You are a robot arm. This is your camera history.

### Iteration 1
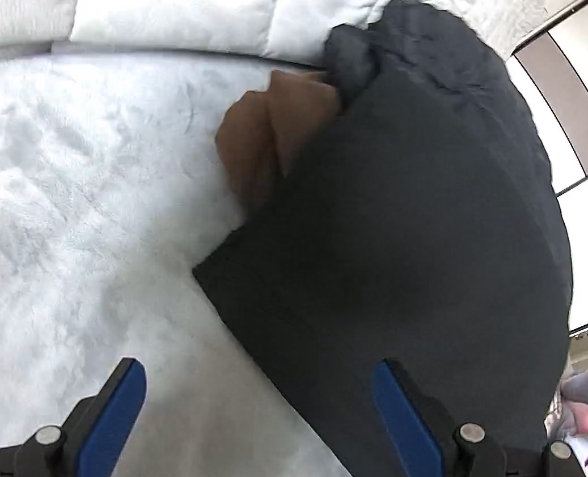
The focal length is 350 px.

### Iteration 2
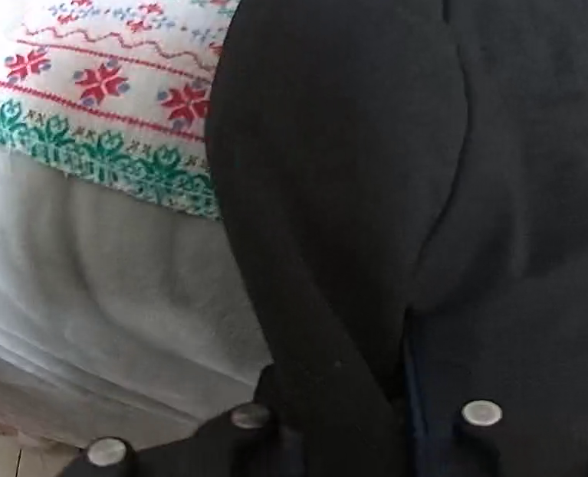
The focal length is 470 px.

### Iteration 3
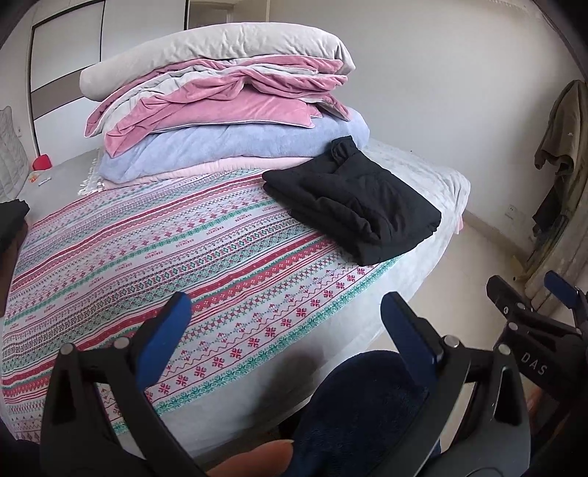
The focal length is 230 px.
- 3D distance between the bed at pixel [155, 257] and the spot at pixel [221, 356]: 230 mm
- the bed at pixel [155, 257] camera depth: 365 mm
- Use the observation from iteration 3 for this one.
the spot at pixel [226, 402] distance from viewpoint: 200 mm
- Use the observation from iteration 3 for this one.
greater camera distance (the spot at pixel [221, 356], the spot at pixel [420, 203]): the spot at pixel [420, 203]
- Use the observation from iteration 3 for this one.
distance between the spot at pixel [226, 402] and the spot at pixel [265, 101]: 693 mm
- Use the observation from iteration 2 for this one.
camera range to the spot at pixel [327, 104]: 118 mm
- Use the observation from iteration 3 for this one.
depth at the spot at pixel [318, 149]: 707 mm
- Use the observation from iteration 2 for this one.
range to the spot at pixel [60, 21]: 140 mm
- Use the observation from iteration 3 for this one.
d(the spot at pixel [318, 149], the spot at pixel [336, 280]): 502 mm
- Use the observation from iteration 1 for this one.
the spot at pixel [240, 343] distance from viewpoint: 169 mm
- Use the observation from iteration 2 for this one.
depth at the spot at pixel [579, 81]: 159 mm
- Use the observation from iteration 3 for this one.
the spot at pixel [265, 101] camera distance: 578 mm
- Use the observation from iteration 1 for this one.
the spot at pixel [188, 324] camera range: 153 mm
